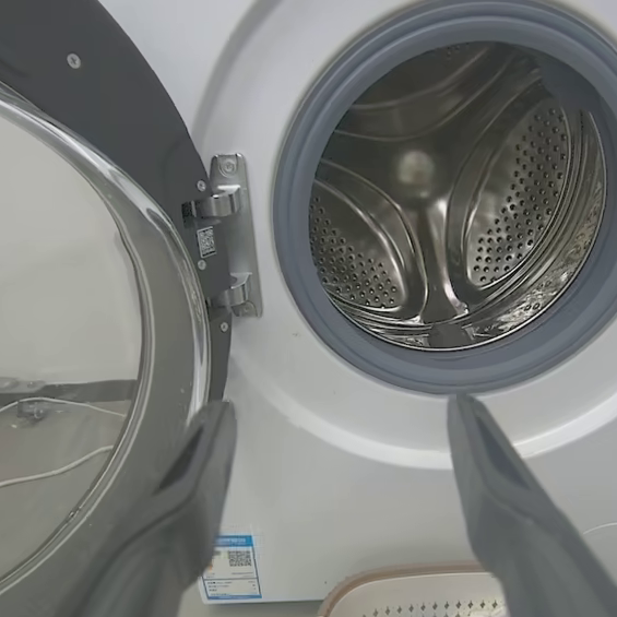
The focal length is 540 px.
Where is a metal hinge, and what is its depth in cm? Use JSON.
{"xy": [225, 209], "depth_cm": 42.5}
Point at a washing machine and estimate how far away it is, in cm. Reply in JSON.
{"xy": [167, 149], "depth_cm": 35.8}
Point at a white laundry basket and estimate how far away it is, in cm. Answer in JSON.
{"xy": [386, 607], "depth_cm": 56.1}
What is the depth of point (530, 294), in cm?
54.5
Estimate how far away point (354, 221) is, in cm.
82.0
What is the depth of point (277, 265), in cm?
48.1
